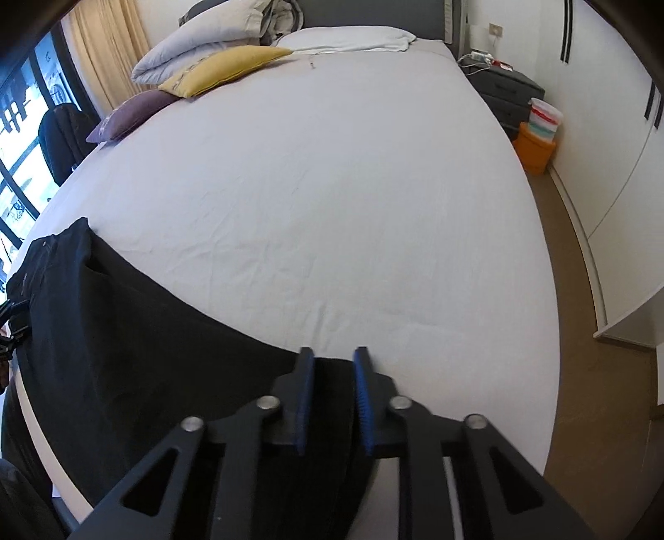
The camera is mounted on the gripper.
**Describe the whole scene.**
A wide-angle view shows a bedroom with a large bed covered by a white sheet, with pillows and bedding piled towards the headboard. A black piece of cloth lies across the near left part of the bed, with dark gripper fingers at the bottom of the view. White cupboards and a dark bedside unit stand on the right, and a window with a curtain is on the left.

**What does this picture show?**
It shows a robot gripper at a black cloth lying on a white-sheeted bed in a bedroom.

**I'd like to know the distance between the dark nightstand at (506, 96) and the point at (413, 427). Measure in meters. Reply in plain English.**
Roughly 1.502 metres in a straight line.

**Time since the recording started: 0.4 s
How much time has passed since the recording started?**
0.4 seconds

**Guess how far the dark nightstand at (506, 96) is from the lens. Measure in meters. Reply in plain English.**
About 0.803 metres from the camera.

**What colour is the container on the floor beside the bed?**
The container on the floor is orange.

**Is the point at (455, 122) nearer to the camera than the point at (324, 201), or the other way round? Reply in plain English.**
Should be the point at (324, 201).

